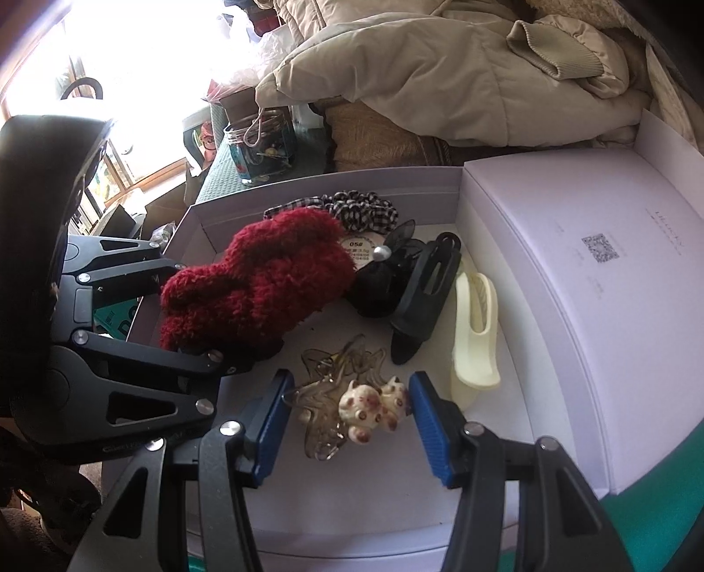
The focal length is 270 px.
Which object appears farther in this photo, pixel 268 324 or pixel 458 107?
pixel 458 107

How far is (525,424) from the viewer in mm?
116

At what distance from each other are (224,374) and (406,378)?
9.4 cm

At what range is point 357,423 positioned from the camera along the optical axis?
94 mm

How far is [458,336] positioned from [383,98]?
0.609 ft

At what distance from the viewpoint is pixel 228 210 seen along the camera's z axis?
0.634 ft

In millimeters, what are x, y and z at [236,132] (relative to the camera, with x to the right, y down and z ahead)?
(-129, -194, 241)

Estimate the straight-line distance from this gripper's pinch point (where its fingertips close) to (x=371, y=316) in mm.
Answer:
40

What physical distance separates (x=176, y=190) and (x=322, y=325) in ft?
2.430

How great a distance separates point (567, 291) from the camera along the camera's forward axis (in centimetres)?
9.5

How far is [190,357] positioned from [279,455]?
0.234 feet

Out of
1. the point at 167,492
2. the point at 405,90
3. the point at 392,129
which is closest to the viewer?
the point at 167,492

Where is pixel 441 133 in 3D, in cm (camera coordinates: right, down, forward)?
(7.4, -13.9, 17.9)

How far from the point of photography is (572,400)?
0.270 feet

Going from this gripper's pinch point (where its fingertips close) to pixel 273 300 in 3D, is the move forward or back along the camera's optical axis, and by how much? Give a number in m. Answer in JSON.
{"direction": "back", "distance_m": 0.022}

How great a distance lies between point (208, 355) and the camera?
10.4cm

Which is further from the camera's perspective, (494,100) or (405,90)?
(405,90)

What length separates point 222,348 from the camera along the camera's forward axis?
0.372 feet

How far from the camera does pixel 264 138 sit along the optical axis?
25.5cm

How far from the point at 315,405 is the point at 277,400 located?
17 millimetres

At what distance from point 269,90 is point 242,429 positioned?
241mm

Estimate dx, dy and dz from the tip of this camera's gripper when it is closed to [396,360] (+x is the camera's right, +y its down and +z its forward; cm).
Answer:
(2.4, -0.5, 1.8)

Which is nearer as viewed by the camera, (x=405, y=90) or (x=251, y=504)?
(x=251, y=504)

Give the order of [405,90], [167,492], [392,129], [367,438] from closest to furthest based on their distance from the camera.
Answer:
1. [167,492]
2. [367,438]
3. [405,90]
4. [392,129]

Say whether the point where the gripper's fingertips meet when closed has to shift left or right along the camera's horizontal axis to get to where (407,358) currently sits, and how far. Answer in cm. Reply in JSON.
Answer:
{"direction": "right", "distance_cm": 3.0}

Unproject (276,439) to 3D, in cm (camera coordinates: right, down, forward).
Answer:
(-2.6, 4.8, 8.5)

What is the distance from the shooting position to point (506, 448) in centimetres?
6.7
